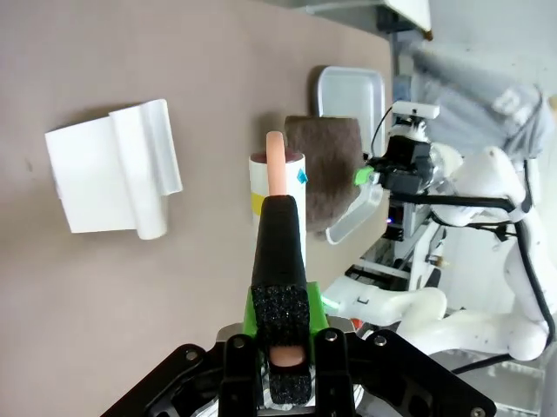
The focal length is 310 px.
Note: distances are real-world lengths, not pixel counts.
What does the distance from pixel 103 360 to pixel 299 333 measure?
0.329 meters

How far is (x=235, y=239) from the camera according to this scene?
459 mm

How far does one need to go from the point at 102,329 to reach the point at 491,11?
4.084 meters

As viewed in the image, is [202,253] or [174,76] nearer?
[174,76]

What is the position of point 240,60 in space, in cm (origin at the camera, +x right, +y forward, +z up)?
(-6.1, 39.2, 22.8)

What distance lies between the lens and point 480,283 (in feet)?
11.254

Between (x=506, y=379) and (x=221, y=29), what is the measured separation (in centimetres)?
410.0

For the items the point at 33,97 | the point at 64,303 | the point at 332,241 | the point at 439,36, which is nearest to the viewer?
the point at 33,97

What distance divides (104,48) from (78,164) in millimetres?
125

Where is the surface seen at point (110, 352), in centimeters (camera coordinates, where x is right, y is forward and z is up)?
(-21.1, 31.9, -15.5)

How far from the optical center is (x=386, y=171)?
1.426 ft

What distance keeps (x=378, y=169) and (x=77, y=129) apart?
1.253 ft

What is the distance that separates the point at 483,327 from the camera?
706mm

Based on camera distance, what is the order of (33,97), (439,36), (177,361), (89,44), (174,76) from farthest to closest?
(439,36)
(174,76)
(89,44)
(33,97)
(177,361)

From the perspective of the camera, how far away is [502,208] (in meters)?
0.469

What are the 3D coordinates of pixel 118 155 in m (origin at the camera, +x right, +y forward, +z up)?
(-0.130, 0.219, 0.055)

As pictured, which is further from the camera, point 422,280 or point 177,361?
point 422,280

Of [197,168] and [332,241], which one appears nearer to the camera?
[197,168]

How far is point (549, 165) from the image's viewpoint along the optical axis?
8.501ft

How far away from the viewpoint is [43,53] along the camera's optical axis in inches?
7.73

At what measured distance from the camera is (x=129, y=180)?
22.7cm

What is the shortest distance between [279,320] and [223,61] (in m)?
0.372

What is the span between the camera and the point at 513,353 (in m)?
0.596
